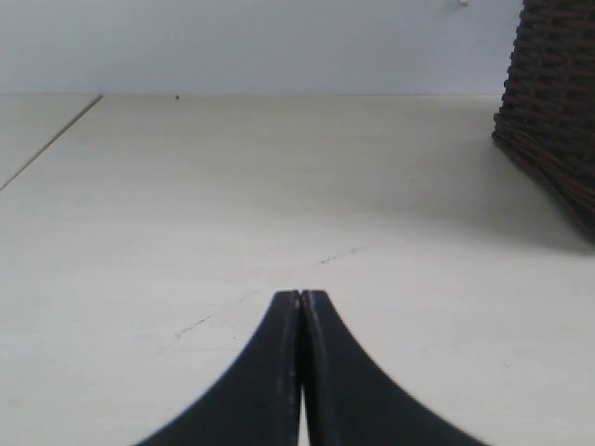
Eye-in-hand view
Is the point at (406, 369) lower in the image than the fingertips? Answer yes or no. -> Yes
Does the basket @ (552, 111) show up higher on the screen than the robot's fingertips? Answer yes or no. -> Yes
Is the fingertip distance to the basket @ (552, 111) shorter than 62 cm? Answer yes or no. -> Yes
